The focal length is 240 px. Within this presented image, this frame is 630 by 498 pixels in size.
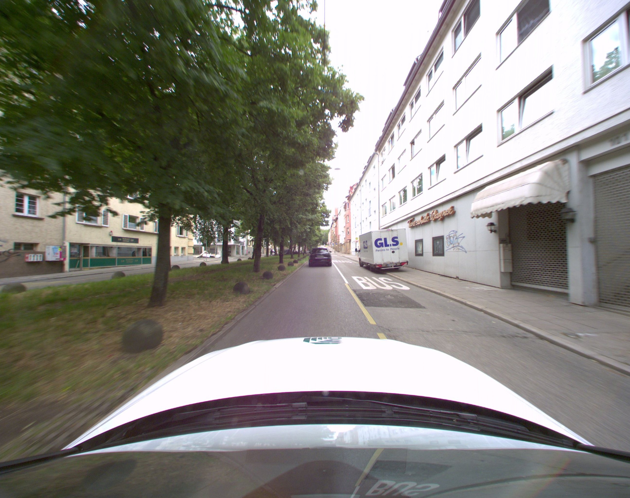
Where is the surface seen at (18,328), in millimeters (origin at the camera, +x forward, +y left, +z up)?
(3751, 4787, -1274)

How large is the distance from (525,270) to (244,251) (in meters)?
54.3

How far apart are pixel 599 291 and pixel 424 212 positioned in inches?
381

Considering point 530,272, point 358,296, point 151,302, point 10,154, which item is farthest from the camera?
point 530,272

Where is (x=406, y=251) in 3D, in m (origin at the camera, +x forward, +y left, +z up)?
(14.97, -5.57, -0.24)

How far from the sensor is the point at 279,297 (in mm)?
7471

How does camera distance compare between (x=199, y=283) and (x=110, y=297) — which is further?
(x=199, y=283)

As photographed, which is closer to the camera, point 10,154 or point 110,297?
point 10,154

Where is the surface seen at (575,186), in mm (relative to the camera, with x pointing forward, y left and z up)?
(6002, -6527, 1538)

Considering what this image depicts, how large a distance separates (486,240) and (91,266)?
26.7 metres

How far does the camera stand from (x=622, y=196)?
5911mm

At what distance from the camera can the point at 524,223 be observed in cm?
801

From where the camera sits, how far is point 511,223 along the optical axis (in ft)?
28.0

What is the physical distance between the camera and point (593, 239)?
593 cm

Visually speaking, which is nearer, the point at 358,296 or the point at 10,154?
the point at 10,154

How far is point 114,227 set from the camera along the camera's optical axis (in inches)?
826

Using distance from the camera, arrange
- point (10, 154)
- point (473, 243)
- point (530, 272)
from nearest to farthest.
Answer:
point (10, 154) < point (530, 272) < point (473, 243)

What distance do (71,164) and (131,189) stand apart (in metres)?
1.14

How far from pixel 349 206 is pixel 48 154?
5794 cm

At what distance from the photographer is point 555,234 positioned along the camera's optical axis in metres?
6.88

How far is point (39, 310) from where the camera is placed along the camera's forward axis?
466 centimetres

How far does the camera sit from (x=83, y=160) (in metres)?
2.81

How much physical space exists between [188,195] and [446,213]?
11633 mm
